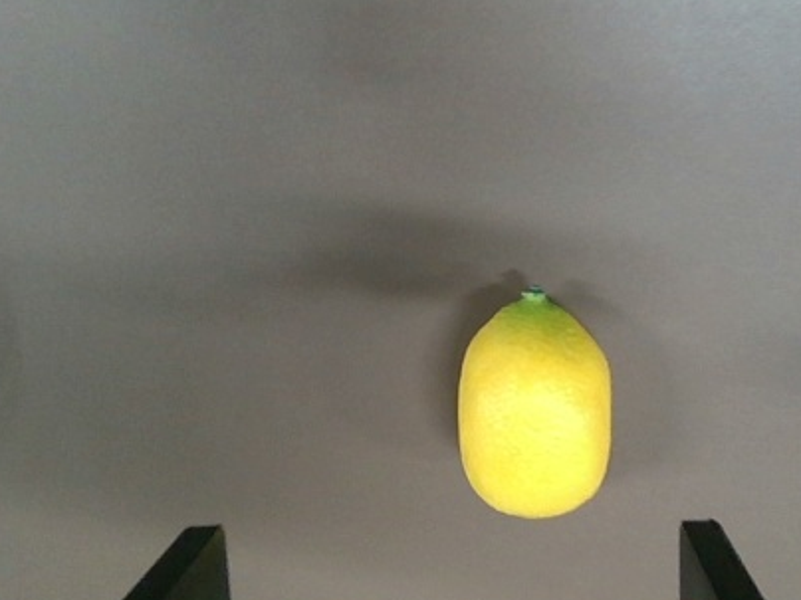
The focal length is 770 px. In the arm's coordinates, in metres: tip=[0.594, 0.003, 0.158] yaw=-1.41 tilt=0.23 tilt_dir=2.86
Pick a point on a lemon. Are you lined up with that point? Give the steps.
Lemon: pixel (534, 389)
Going straight down, the gripper lands at: (513, 274)
Offset right in the image ≈ 0.012 m
Offset up in the image ≈ -0.022 m
Image right, in the arm's axes = (cos(yaw), sin(yaw)) = (cos(-1.41), sin(-1.41)) = (0.160, -0.987)
Image up, in the arm's axes = (-sin(yaw), cos(yaw)) = (0.987, 0.160)
Move = offset right × image right + offset up × image up = 0.012 × (0.160, -0.987) + (-0.022) × (0.987, 0.160) = (-0.020, -0.015) m
Goal = tip + move = (0.594, 0.003) + (-0.020, -0.015) = (0.574, -0.012) m
Length of the move = √((-0.020)² + (-0.015)²) = 0.025 m
Lined up (within 0.02 m)? 0.025 ≥ 0.02, so no
